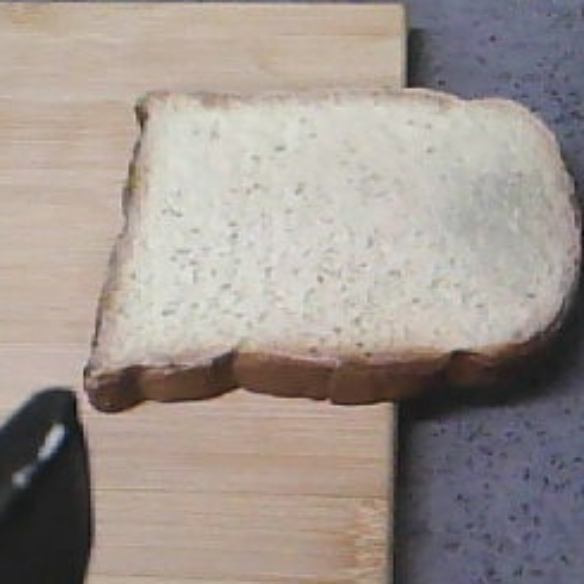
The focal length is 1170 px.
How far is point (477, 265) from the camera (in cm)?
33.3
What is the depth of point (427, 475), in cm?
32.5
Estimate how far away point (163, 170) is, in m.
0.364
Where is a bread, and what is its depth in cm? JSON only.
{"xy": [349, 246], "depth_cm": 34.1}
